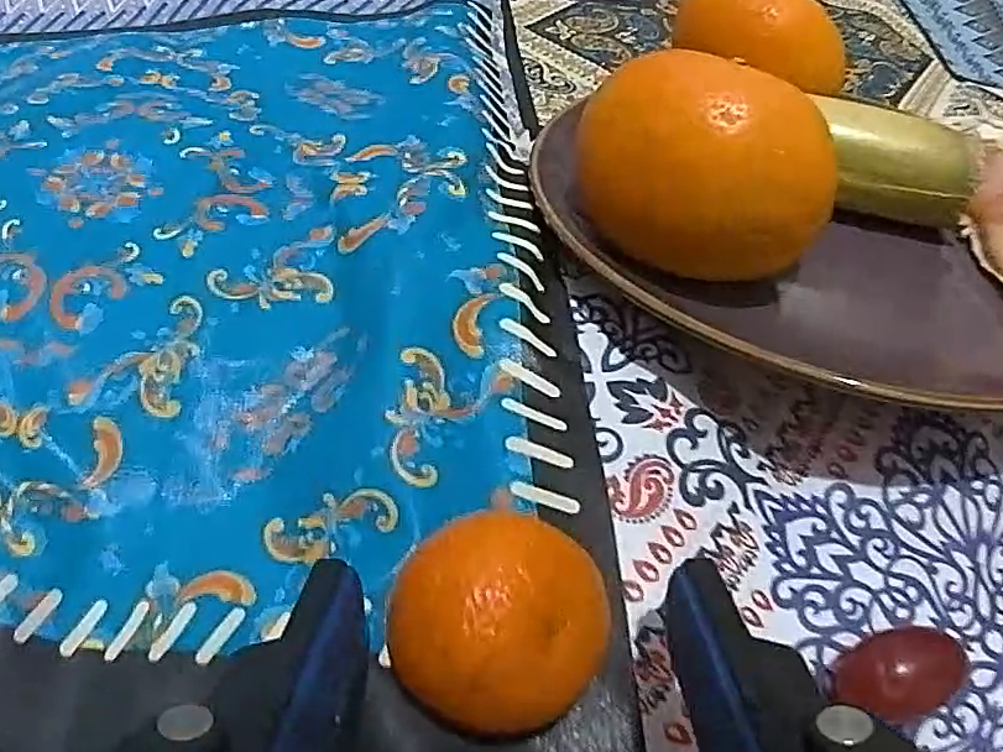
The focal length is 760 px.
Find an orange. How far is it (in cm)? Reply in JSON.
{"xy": [500, 616], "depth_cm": 11.1}
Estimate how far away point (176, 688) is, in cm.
12.4
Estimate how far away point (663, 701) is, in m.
0.13
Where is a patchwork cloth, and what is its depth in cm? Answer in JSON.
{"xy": [156, 281], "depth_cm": 17.1}
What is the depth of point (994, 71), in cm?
34.9
